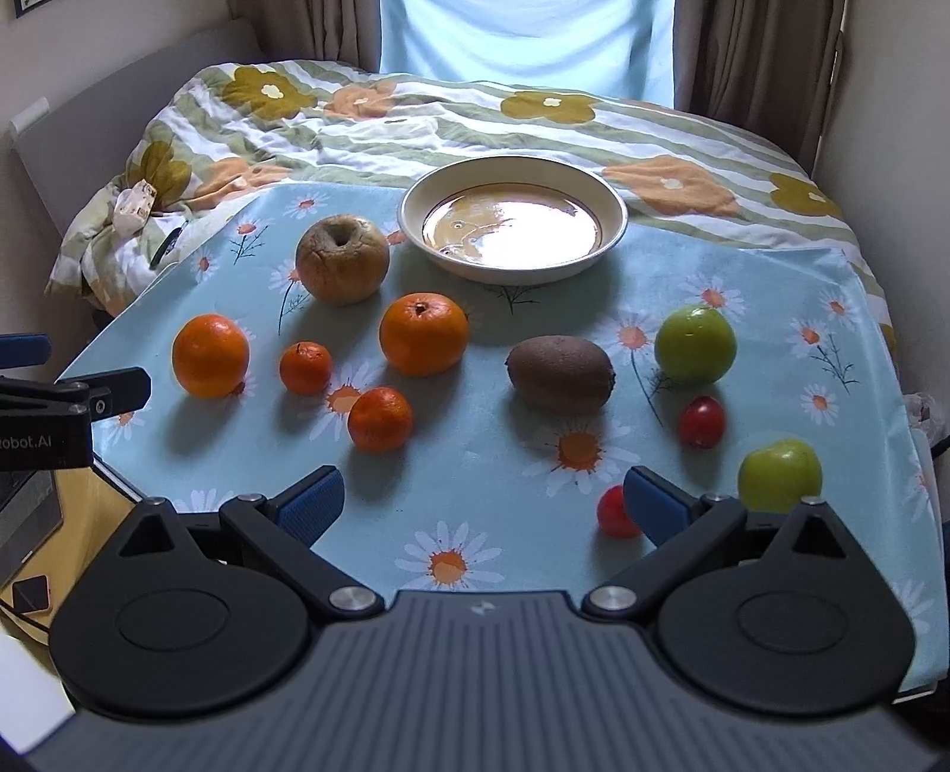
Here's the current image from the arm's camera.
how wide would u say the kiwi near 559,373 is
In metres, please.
Just about 0.06 m.
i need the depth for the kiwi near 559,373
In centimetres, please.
Roughly 26 cm.
